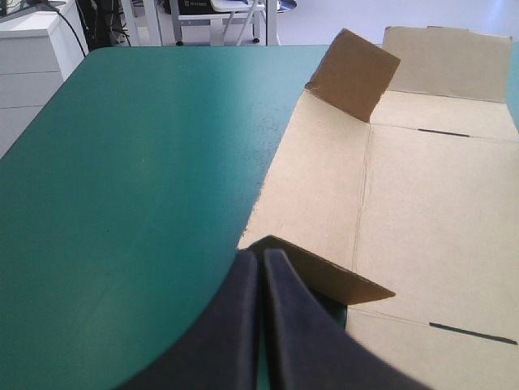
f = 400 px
Depth of the box at (x=404, y=197) from the viewer? Use centimetres. Digits only.
Answer:
42.0
Does reaching the box at (x=404, y=197) mean moving the hand left or right?
Answer:
right
